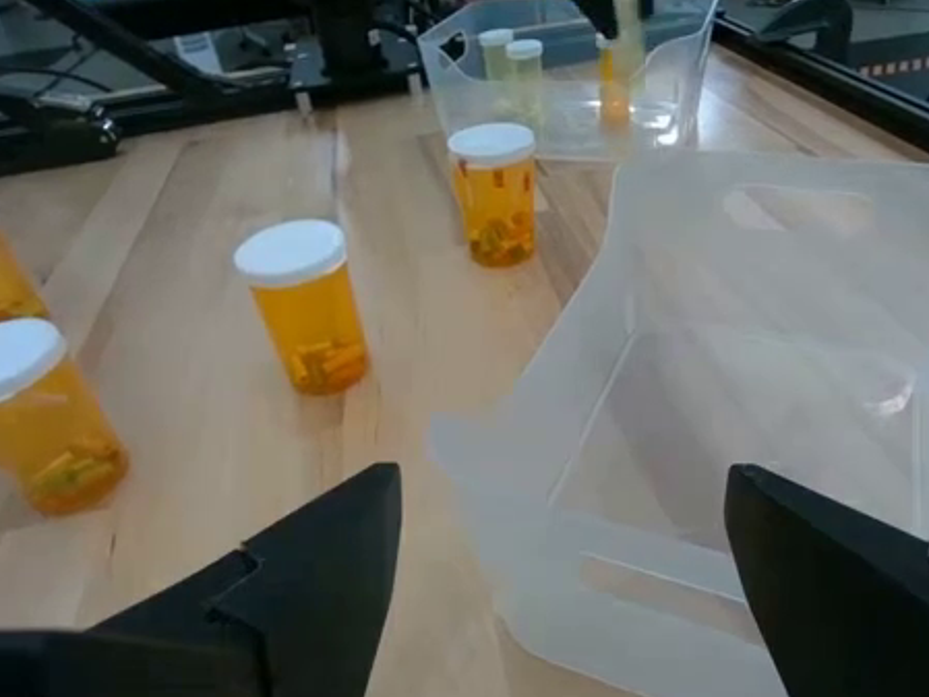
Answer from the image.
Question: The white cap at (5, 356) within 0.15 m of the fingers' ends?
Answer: no

